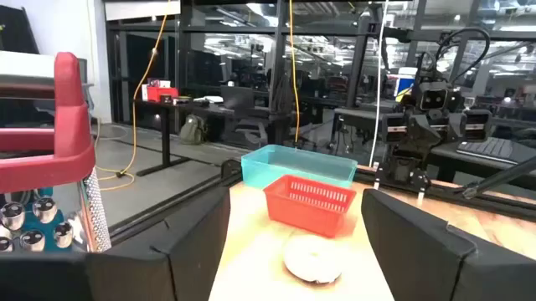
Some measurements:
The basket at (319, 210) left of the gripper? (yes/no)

no

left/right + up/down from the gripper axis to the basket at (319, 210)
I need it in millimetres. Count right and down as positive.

73, 196

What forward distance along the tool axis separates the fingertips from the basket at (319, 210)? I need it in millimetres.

308

